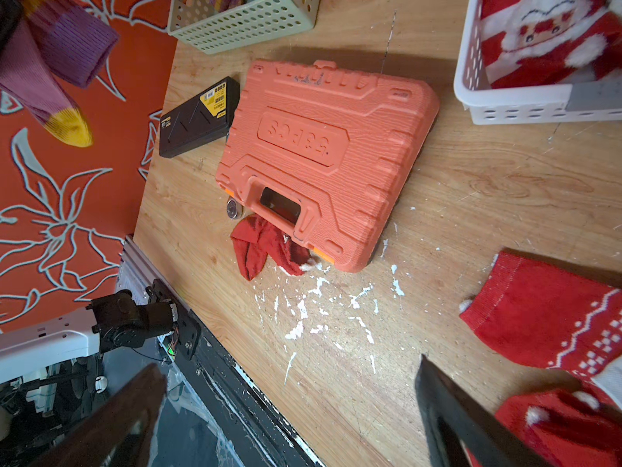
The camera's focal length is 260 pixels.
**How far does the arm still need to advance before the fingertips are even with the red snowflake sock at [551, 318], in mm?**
Around 93 mm forward.

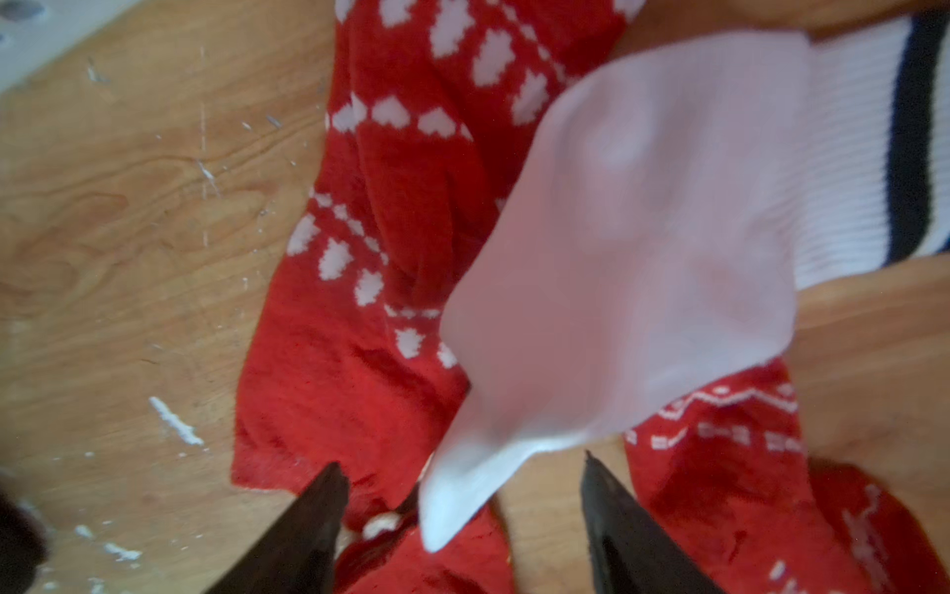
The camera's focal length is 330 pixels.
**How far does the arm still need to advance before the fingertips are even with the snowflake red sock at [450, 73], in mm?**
Around 49 mm forward.

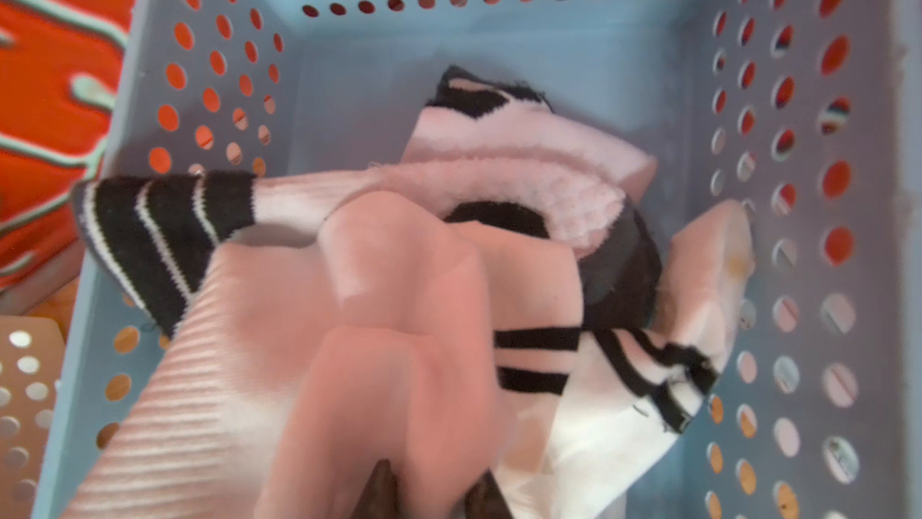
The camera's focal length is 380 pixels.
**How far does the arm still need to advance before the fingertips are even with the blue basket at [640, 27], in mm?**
Around 127 mm forward.

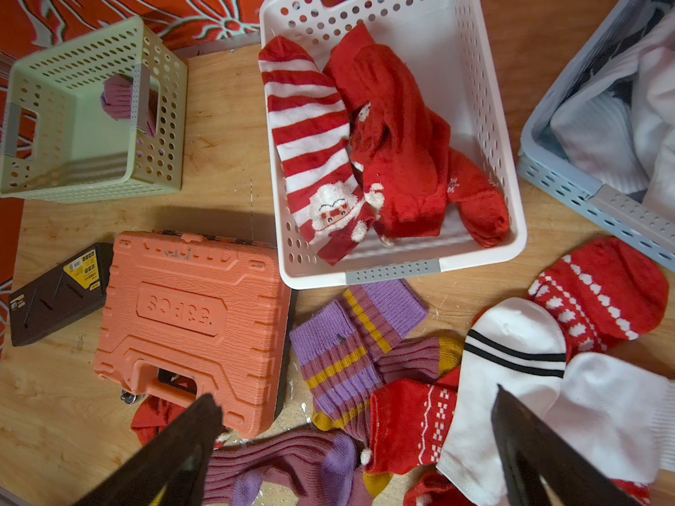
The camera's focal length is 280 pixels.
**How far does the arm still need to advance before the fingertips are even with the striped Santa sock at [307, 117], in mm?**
Around 242 mm forward.

